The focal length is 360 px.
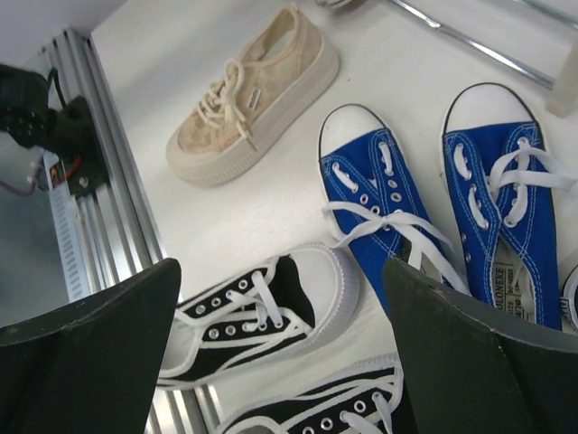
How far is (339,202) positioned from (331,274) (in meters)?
0.066

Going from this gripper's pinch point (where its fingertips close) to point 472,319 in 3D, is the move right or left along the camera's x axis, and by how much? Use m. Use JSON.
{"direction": "right", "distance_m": 0.048}

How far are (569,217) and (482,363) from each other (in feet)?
1.005

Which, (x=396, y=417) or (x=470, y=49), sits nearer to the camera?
(x=396, y=417)

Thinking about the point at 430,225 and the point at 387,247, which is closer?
the point at 430,225

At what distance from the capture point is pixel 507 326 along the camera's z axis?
0.265 feet

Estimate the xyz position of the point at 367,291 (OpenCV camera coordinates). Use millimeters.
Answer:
(77, 71, 349)

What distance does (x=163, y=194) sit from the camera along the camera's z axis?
19.27 inches

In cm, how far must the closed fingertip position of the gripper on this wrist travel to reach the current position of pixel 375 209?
18.8

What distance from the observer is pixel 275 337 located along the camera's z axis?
327mm

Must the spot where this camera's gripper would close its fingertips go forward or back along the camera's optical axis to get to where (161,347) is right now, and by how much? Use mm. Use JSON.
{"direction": "back", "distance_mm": 22}

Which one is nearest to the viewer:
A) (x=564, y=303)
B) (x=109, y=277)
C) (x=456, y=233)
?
(x=564, y=303)

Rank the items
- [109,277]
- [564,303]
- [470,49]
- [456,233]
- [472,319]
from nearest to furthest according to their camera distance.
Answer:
[472,319]
[564,303]
[456,233]
[470,49]
[109,277]

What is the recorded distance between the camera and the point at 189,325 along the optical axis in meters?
0.330

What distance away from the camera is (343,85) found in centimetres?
42.9

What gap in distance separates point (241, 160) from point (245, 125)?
1.96 inches

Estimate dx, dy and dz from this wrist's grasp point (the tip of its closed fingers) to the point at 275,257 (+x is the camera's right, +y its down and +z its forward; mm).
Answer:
(-9, 17, 205)

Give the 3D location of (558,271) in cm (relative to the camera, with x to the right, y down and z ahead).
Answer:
(22.8, 4.4, 29.5)

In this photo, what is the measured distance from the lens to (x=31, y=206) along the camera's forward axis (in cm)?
59.0

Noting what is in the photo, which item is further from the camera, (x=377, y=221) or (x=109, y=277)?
(x=109, y=277)

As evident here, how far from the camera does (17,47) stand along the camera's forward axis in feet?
2.318

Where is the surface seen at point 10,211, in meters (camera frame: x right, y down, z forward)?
(-0.487, -0.015, 0.611)

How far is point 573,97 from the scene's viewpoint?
306mm

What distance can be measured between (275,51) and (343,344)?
0.322m

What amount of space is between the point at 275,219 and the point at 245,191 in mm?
59

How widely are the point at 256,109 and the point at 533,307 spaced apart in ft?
1.054

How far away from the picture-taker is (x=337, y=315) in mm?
324
